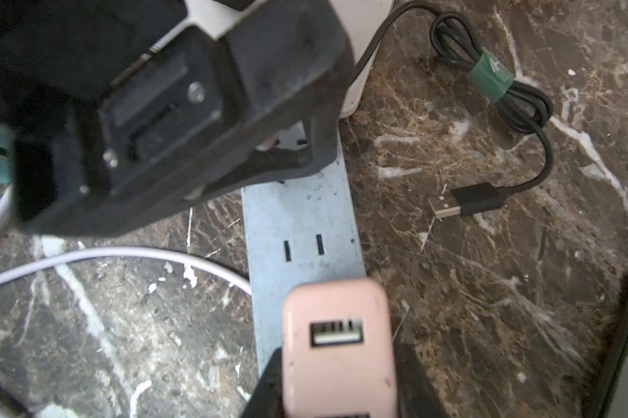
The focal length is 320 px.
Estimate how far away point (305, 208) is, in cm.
12.2
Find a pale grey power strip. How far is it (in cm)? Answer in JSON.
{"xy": [299, 214], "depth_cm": 12.2}
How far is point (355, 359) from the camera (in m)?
0.072
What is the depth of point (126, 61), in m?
0.061
